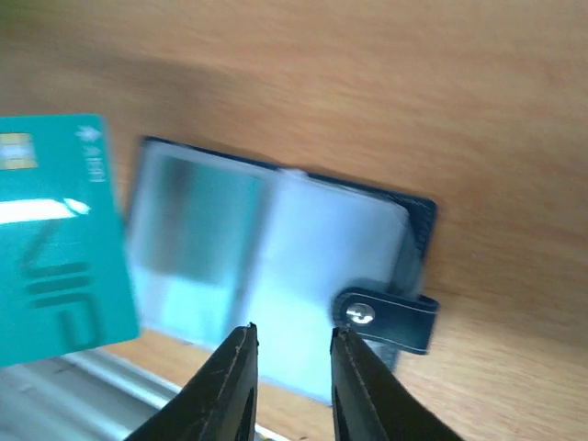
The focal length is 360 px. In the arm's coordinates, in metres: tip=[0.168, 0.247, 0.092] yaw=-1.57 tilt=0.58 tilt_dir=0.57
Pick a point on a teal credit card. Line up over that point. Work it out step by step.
Teal credit card: at (66, 293)
Where the gripper would land: (340, 303)
Error right in the picture ≈ -0.081 m
Error up in the picture ≈ 0.009 m
Picture right, in the arm's axes = (cos(yaw), sin(yaw)) = (cos(-1.57), sin(-1.57)) = (0.001, -1.000)
Picture up, in the arm's axes = (-sin(yaw), cos(yaw)) = (1.000, 0.001)
Move = error right × picture right + error up × picture up = -0.081 × (0.001, -1.000) + 0.009 × (1.000, 0.001) = (0.009, 0.081) m
Goal = tip + move = (0.168, 0.247) + (0.009, 0.081) = (0.177, 0.328) m
Distance to move = √(0.009² + 0.081²) = 0.081 m
Lined up before the move (within 0.02 m)? 0.081 ≥ 0.02, so no
